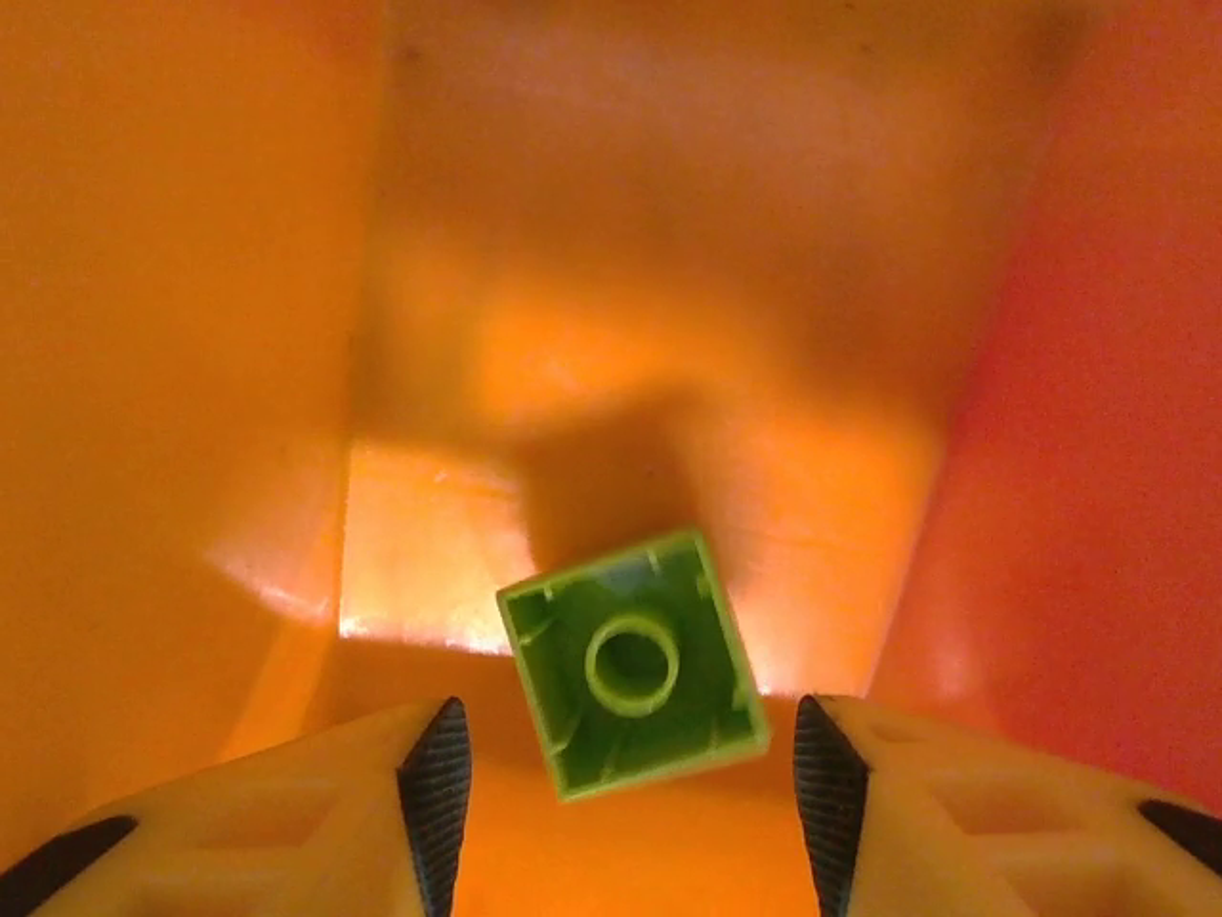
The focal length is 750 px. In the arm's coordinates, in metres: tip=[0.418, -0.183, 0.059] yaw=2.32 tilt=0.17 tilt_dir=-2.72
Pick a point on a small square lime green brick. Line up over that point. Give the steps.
Small square lime green brick: at (634, 663)
Going straight down, the gripper lands at: (622, 646)
Gap right in the picture ≈ 0.002 m
Gap up in the picture ≈ -0.006 m
Picture right, in the arm's axes = (cos(yaw), sin(yaw)) = (cos(2.32), sin(2.32)) = (-0.681, 0.732)
Picture up, in the arm's axes = (-sin(yaw), cos(yaw)) = (-0.732, -0.681)
Move = gap right × picture right + gap up × picture up = 0.002 × (-0.681, 0.732) + (-0.006) × (-0.732, -0.681) = (0.003, 0.006) m
New position = tip + move = (0.418, -0.183) + (0.003, 0.006) = (0.421, -0.177) m
Distance to move = √(0.003² + 0.006²) = 0.007 m
Already lined up (within 0.02 m)? 0.007 < 0.02, so yes
